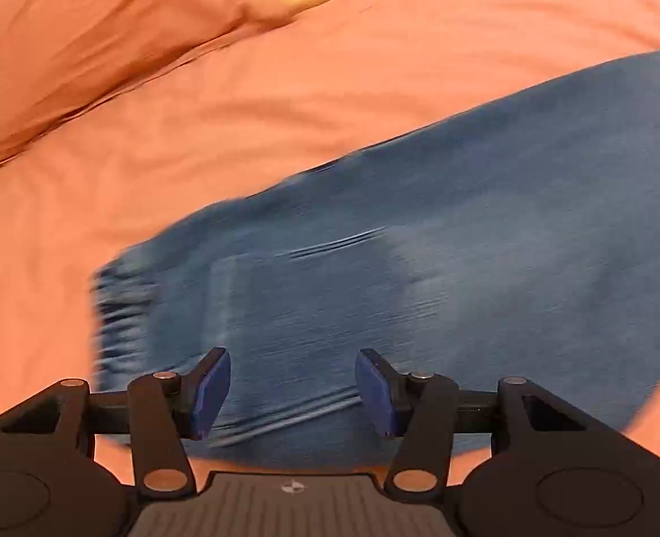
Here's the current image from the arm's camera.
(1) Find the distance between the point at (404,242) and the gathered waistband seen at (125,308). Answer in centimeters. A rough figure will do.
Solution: Approx. 22 cm
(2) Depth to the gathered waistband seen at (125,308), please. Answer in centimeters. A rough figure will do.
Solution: Approx. 31 cm
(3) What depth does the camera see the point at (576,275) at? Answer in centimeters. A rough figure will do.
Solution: Approx. 26 cm
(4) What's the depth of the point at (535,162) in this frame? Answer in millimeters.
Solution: Approx. 326 mm
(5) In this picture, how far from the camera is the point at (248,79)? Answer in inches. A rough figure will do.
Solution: Approx. 20 in
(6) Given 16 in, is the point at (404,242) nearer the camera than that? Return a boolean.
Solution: True
